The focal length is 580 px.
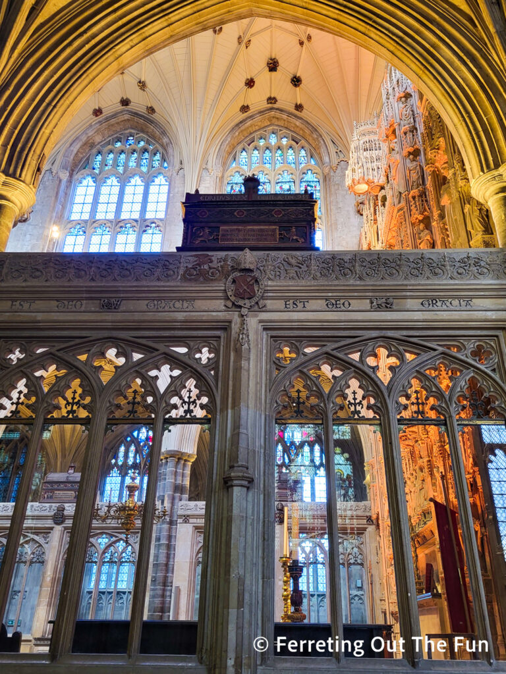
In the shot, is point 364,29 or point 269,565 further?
point 364,29

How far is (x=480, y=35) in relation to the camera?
860 centimetres

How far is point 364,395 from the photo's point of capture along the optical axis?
6.47 m

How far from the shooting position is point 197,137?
24.0 meters

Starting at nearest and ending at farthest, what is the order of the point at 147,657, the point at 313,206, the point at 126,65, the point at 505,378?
the point at 147,657 → the point at 505,378 → the point at 313,206 → the point at 126,65

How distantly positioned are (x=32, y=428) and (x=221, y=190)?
1875cm

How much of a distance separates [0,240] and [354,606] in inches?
630

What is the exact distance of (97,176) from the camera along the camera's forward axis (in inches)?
965

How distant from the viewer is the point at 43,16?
9.28 metres

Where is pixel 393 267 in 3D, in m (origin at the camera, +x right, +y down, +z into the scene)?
(1.76, -0.87, 7.27)

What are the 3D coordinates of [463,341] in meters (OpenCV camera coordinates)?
(2.47, 0.06, 6.80)

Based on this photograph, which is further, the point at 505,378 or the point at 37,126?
the point at 37,126

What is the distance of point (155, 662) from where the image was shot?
5352 millimetres

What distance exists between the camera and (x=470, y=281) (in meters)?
7.05

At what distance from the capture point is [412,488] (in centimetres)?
1291

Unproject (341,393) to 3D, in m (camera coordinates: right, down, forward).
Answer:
(0.99, 0.64, 6.49)

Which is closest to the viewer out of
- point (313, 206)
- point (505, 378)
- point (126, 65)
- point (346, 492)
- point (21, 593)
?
point (505, 378)

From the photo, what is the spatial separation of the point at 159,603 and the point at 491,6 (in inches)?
597

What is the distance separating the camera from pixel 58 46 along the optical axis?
9320 mm

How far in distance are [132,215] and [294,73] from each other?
361 inches

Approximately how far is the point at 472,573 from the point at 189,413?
129 inches

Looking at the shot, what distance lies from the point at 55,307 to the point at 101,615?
48.5ft

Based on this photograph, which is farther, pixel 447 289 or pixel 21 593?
pixel 21 593
